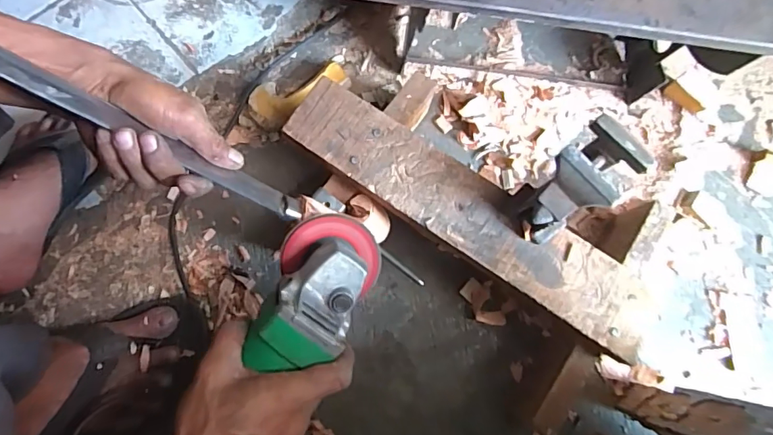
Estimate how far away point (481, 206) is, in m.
0.468
